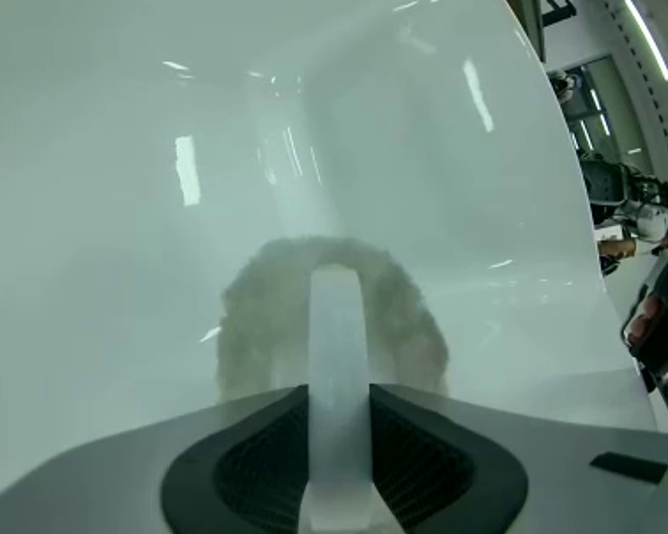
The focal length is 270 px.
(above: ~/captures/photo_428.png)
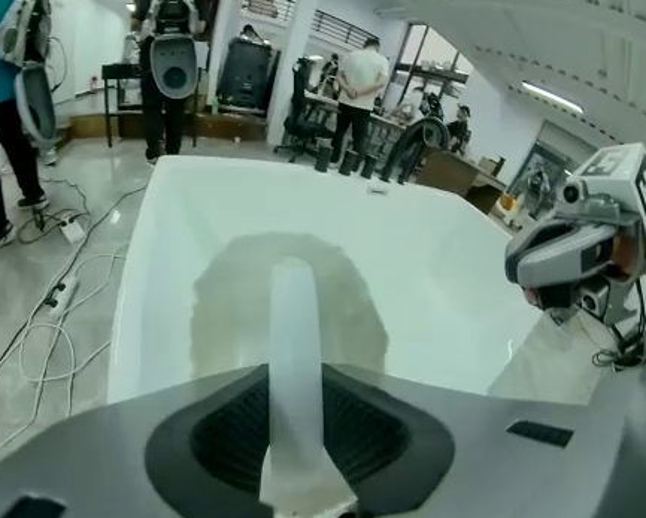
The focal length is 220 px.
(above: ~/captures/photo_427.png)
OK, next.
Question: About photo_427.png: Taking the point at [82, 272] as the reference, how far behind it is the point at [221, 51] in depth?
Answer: Behind the point at [82, 272], at a greater camera distance, sits the point at [221, 51], by 126.6 centimetres.

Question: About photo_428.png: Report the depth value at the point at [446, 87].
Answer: Looking through the camera, the point at [446, 87] is about 37.6 centimetres away.

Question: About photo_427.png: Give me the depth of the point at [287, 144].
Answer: The depth of the point at [287, 144] is 281.1 centimetres.

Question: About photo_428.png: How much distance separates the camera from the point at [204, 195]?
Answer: By my estimate, the point at [204, 195] is 35.9 centimetres from the camera.

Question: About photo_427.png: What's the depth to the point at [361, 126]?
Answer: Relative to the camera, the point at [361, 126] sits at a depth of 231.4 centimetres.

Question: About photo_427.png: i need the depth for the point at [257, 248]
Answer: The point at [257, 248] sits 67.5 centimetres from the camera.

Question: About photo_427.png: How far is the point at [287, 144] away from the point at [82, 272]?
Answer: The distance from the point at [287, 144] to the point at [82, 272] is 275.7 centimetres.

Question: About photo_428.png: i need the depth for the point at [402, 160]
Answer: Looking through the camera, the point at [402, 160] is about 42.9 centimetres away.

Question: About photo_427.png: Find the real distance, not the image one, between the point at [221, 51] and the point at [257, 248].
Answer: A straight line from the point at [221, 51] to the point at [257, 248] would be 291.7 centimetres long.

